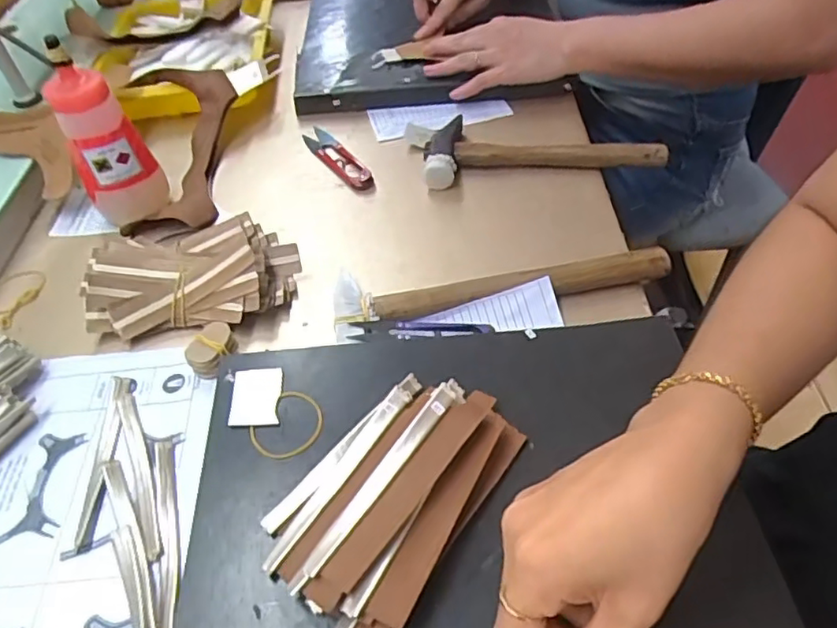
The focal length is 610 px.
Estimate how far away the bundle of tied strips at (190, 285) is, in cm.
47.4
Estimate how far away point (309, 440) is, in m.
0.37
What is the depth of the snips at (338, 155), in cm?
59.8
